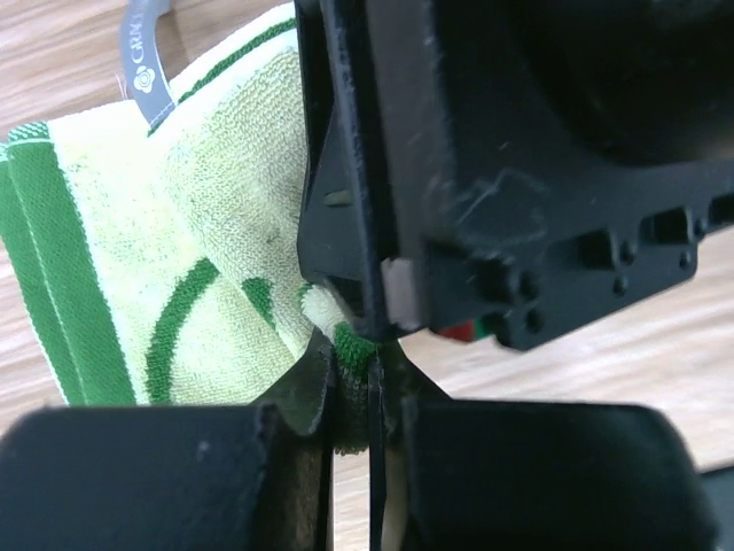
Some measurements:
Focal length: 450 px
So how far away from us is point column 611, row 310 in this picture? It's roughly 7.0 cm from the lens.
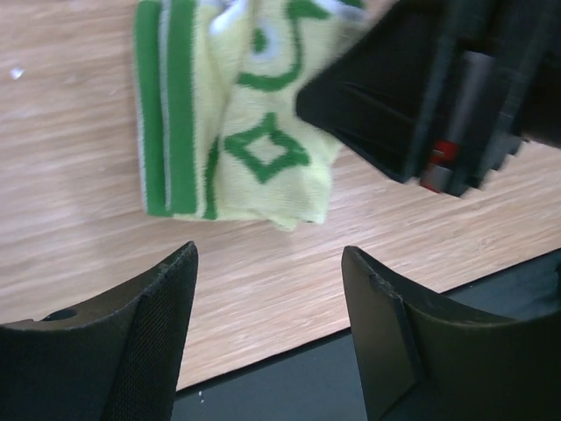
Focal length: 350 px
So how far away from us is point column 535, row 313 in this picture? It's roughly 31.5 cm from the lens.
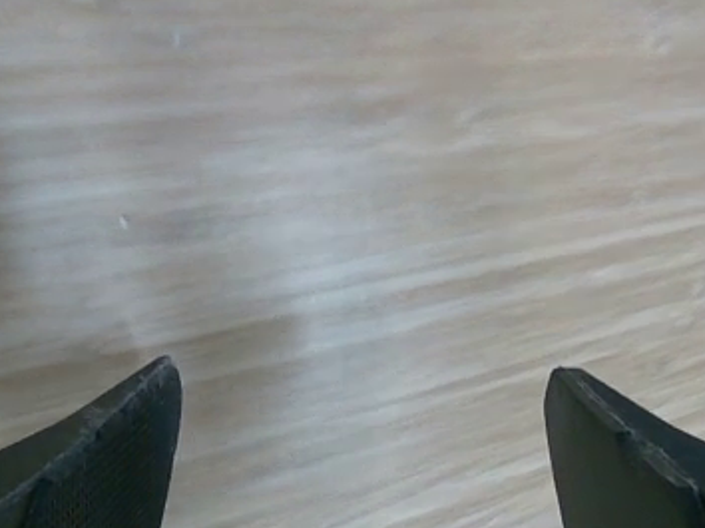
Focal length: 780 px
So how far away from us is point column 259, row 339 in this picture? It's roughly 18.8 cm from the lens.
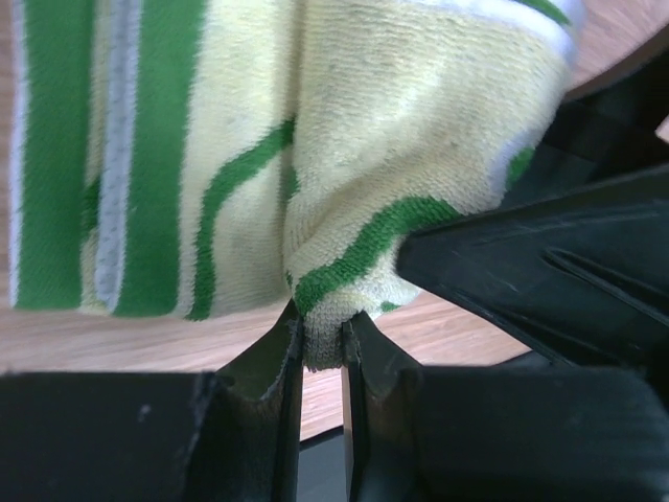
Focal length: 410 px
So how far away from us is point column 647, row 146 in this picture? It's roughly 14.7 cm from the lens.
